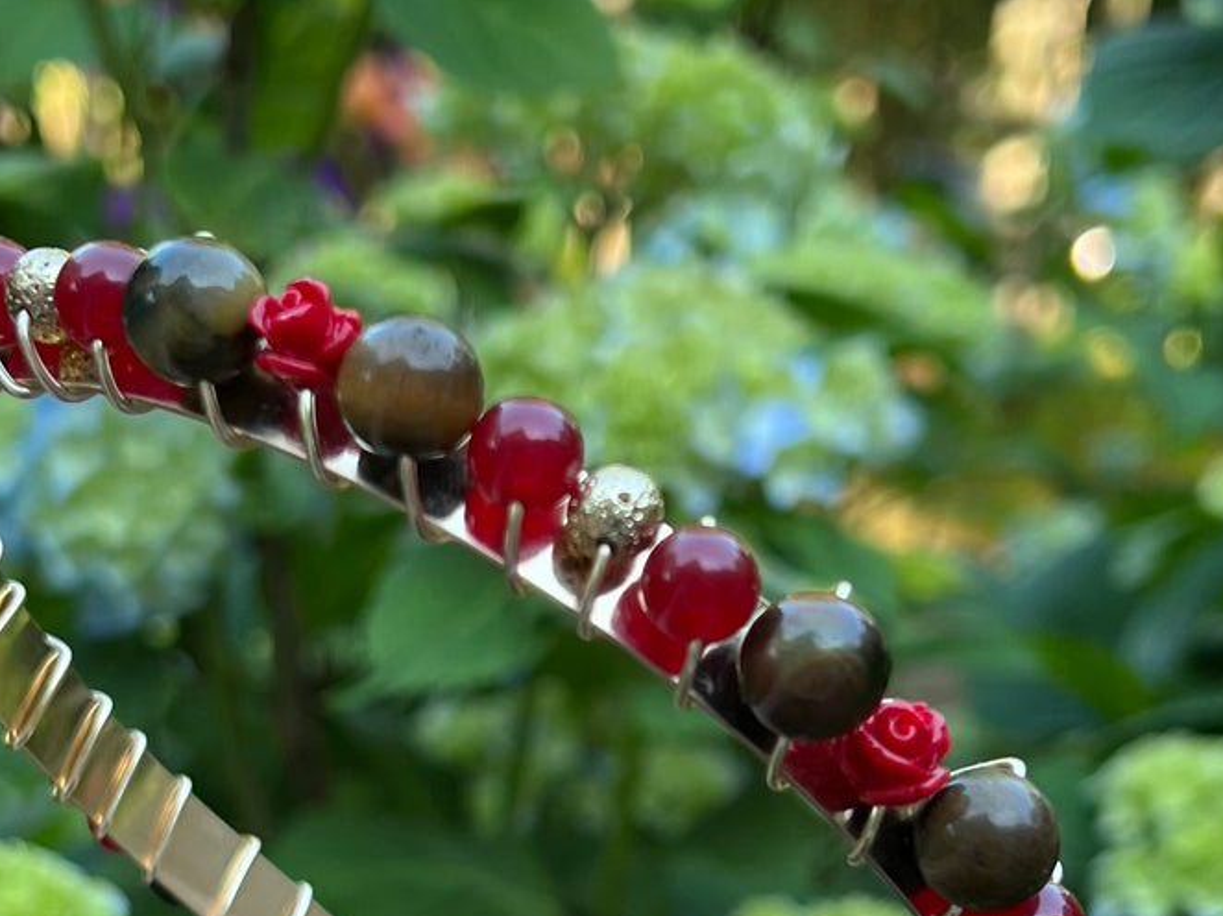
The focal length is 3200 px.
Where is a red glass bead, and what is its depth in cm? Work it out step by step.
Pixel: (521, 468)
Edge pixels: (497, 549), (540, 401)
Size in pixels = √((540 - 497)² + (549 - 401)²) = 154 px
Actual size ≈ 1.4 cm
Depth = focal length · actual size / size in pixels = 3200 · 1.4 / 154 = 29.1 cm
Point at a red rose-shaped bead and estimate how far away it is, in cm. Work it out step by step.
Pixel: (876, 759)
Edge pixels: (793, 780), (948, 741)
Size in pixels = √((948 - 793)² + (780 - 741)²) = 160 px
Actual size ≈ 1.4 cm
Depth = focal length · actual size / size in pixels = 3200 · 1.4 / 160 = 28.0 cm
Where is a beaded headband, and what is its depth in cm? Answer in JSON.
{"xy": [581, 567], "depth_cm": 28.8}
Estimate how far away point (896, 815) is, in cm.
28.3
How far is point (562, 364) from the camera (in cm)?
41.0
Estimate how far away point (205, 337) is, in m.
0.29
